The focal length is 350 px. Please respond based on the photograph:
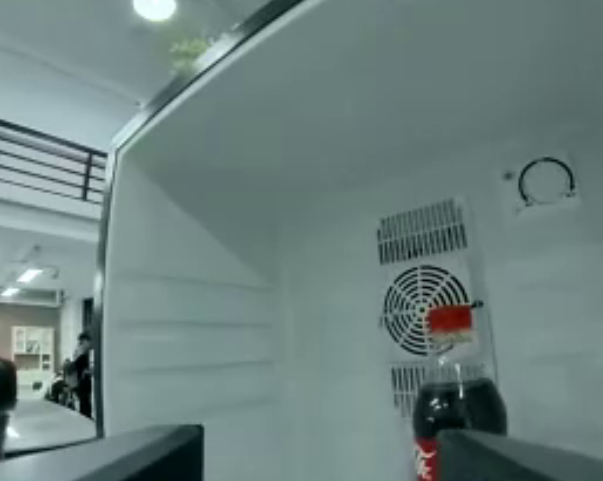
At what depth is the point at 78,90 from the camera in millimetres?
4177

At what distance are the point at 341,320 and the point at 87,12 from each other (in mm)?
5209

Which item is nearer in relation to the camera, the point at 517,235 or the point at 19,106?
the point at 517,235

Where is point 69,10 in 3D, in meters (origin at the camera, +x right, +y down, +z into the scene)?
(-2.891, -2.854, 3.555)

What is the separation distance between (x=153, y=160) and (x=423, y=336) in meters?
0.293

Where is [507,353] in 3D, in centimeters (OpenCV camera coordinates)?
(17.3, 9.4, 26.1)

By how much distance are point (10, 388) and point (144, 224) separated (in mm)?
200

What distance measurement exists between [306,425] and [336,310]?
138 mm

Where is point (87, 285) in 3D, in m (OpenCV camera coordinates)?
(-3.492, 0.703, 5.309)

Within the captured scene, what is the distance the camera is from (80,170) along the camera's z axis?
13.504 feet

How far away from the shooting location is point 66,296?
5.607m

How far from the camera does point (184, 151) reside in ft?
0.964

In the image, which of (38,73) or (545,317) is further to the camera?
(38,73)

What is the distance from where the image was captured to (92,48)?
13.313ft

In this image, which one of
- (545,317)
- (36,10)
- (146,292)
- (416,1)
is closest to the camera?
(416,1)

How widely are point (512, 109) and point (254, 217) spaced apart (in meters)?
0.288

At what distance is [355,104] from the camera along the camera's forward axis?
241 millimetres

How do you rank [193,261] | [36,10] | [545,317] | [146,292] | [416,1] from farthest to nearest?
[36,10]
[193,261]
[146,292]
[545,317]
[416,1]

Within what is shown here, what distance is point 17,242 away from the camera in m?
3.795

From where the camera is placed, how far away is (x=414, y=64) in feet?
0.665

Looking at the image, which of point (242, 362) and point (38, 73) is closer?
point (242, 362)

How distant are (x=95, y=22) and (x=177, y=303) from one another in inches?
203.77

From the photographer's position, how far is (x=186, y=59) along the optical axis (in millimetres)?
282
